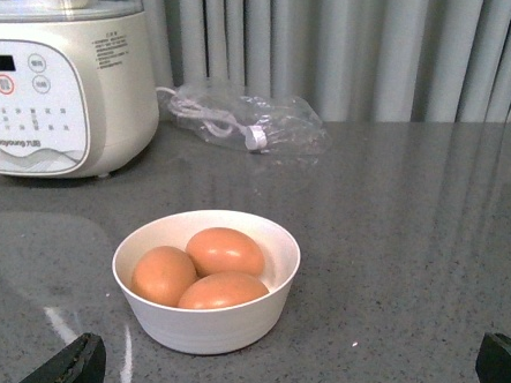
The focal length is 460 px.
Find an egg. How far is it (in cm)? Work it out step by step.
Position in the image: (217, 249)
Endpoints: (186, 252), (262, 252)
Span in the image = 262 - 186 = 76 px
True span: about 5.2 cm
Depth = focal length * true span / span in the image = 460 * 5.2 / 76 = 31.5 cm
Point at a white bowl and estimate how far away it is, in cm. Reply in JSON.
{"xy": [217, 330], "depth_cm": 25.6}
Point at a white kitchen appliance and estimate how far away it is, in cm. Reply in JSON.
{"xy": [43, 65], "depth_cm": 41.9}
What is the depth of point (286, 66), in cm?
68.8
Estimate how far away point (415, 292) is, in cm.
33.4
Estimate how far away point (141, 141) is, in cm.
53.7
